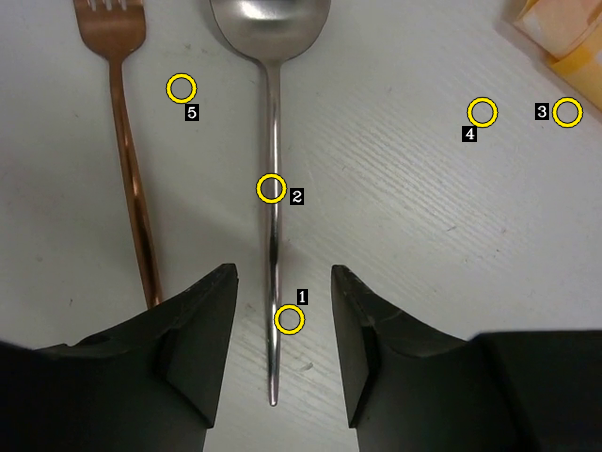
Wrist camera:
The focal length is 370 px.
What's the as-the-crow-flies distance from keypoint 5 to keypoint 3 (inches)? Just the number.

7.3

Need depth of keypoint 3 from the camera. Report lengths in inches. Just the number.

7.1

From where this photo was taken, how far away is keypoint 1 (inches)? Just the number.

7.0

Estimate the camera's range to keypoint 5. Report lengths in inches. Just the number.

6.1

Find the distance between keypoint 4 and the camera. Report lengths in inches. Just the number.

6.9

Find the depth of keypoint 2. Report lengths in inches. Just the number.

6.5

